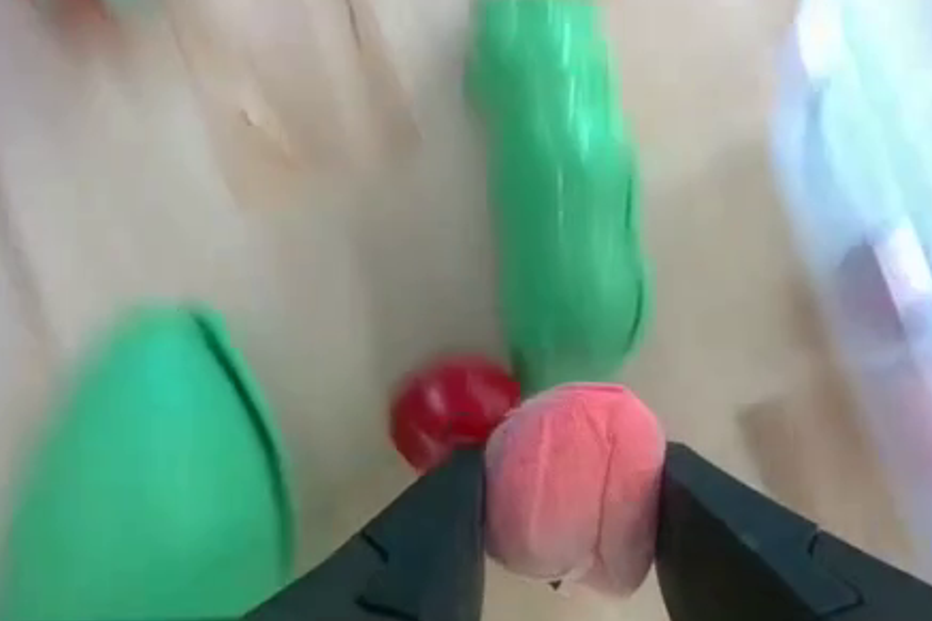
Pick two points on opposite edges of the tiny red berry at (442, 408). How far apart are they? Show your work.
True size ≈ 2.7 cm
Edge pixels: (391, 434), (508, 376)
Size in pixels = √((508 − 391)² + (434 − 376)²) = 131 px
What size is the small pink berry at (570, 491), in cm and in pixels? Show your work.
True size ≈ 2.9 cm
Edge pixels: (560, 588), (583, 382)
Size in pixels = √((583 − 560)² + (588 − 382)²) = 207 px
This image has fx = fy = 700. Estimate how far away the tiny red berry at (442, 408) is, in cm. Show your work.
Depth = focal length × true size ÷ size in pixels = 700 × 2.7 ÷ 131 = 14.4 cm
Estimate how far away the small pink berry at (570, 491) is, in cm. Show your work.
Depth = focal length × true size ÷ size in pixels = 700 × 2.9 ÷ 207 = 9.8 cm
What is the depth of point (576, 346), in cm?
12.8
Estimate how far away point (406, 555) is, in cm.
6.8
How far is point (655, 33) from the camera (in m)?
0.159
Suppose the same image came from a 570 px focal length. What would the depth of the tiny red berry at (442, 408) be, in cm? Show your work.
Depth = focal length × true size ÷ size in pixels = 570 × 2.7 ÷ 131 = 11.7 cm
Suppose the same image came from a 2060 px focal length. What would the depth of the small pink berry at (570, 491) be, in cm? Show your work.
Depth = focal length × true size ÷ size in pixels = 2060 × 2.9 ÷ 207 = 28.9 cm
